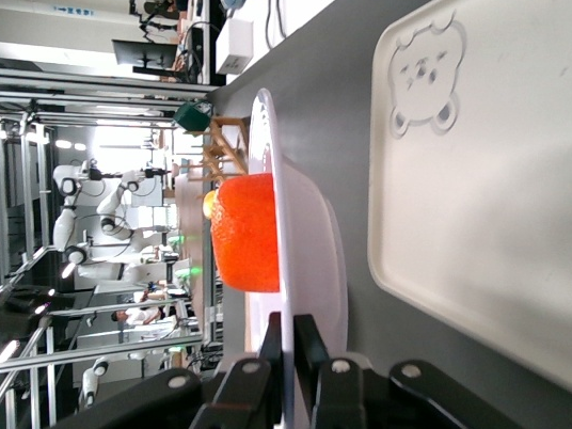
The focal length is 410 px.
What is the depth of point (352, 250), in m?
0.505
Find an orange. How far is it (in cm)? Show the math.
Pixel: (243, 210)
Edges: (240, 176), (247, 290)
Span in pixels = sqrt((247 - 240)^2 + (290 - 176)^2) = 114 px
Real span ≈ 5.7 cm
Distance = focal length * real span / span in pixels = 410 * 5.7 / 114 = 20.5 cm
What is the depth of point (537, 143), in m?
0.259
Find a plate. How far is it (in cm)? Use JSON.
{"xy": [310, 243], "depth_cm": 15.7}
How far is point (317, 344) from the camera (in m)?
0.134
